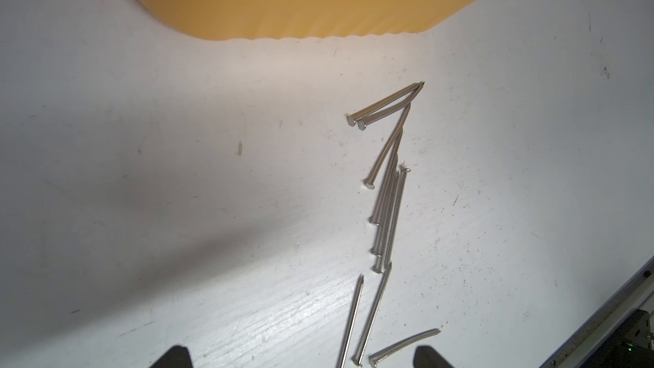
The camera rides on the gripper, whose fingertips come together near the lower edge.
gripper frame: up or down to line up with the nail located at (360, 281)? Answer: Down
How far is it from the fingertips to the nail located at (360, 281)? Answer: Approx. 0.099 m
